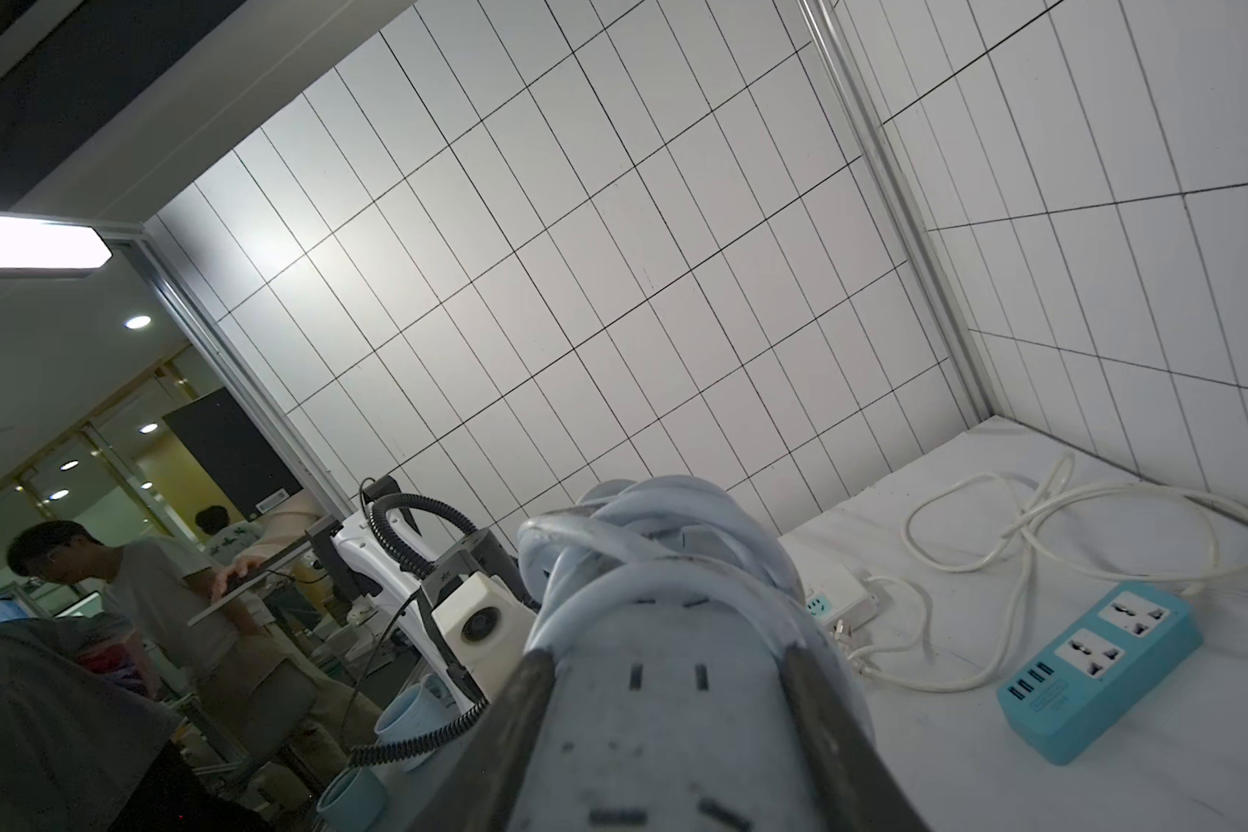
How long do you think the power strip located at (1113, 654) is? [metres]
0.166m.

